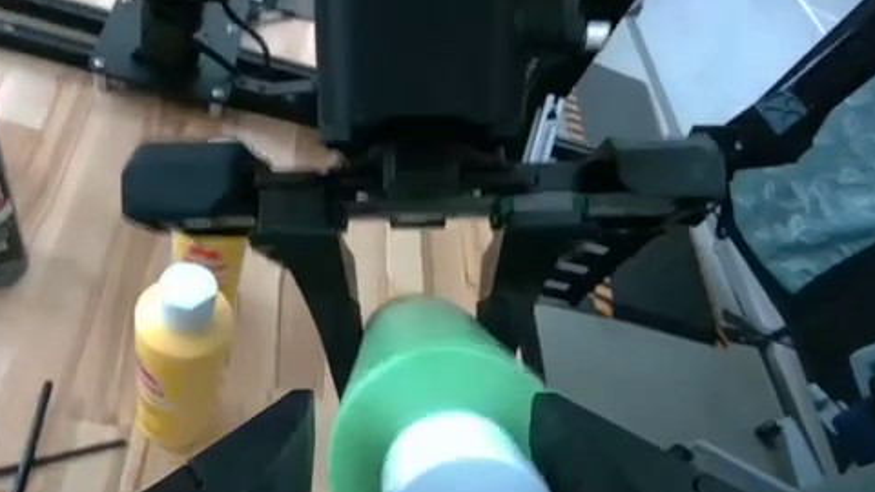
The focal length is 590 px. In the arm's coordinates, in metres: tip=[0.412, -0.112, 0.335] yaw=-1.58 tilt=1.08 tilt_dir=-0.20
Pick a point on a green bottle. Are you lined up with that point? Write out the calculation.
Green bottle: at (438, 487)
Where the gripper would land if lowered straight down: (426, 430)
Gap right in the image ≈ -0.006 m, after correcting for the viewing angle (in raw pixels, the point is right of the landing spot)
Gap up in the image ≈ -0.019 m
Image right, in the arm's axes = (cos(yaw), sin(yaw)) = (cos(-1.58), sin(-1.58)) = (-0.009, -1.000)
Image up, in the arm's axes = (-sin(yaw), cos(yaw)) = (1.000, -0.009)
Move = gap right × image right + gap up × image up = -0.006 × (-0.009, -1.000) + (-0.019) × (1.000, -0.009) = (-0.019, 0.006) m
New position = tip + move = (0.412, -0.112) + (-0.019, 0.006) = (0.393, -0.106) m
Distance to move = √((-0.019)² + 0.006²) = 0.01992 m
Lined up (within 0.02 m)? 0.01992 < 0.02, so yes
